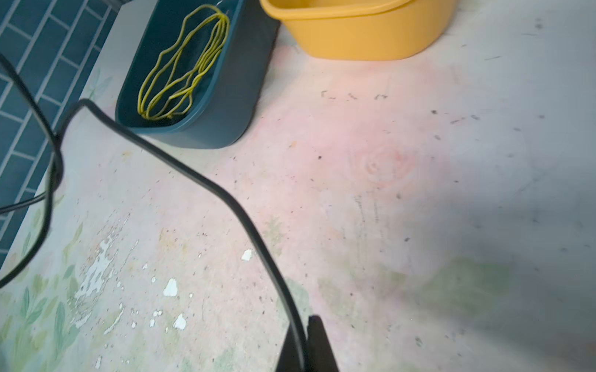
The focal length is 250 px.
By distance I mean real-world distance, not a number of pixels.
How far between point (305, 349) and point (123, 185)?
1.269 ft

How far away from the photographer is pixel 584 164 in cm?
13.8

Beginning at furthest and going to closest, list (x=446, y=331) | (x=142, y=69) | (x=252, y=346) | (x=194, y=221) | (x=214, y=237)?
(x=142, y=69) → (x=194, y=221) → (x=214, y=237) → (x=252, y=346) → (x=446, y=331)

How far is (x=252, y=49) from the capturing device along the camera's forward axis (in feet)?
0.83

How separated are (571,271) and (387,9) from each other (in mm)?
173

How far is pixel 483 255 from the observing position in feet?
0.49

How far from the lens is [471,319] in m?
0.14

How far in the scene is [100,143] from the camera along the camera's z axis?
44.1cm

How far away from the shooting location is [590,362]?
11.7 cm

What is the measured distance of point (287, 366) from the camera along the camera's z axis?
69mm

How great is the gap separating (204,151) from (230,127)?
67 millimetres

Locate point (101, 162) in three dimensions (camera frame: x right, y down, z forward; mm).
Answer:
(-324, -35, 418)

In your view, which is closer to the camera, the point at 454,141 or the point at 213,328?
the point at 454,141

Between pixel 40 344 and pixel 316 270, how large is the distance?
0.43 m

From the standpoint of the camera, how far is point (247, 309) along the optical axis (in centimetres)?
21.3

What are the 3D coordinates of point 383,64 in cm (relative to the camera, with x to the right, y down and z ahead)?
(7.5, -9.9, 21.7)

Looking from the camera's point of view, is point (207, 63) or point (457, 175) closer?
point (457, 175)

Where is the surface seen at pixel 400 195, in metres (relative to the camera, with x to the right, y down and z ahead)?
(0.075, 0.006, 0.180)

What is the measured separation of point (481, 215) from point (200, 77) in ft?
1.03

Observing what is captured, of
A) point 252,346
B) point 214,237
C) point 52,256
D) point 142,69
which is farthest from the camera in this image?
point 52,256

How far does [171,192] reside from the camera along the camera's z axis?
307 millimetres

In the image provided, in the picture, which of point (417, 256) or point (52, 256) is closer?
point (417, 256)

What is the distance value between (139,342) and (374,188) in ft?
0.92
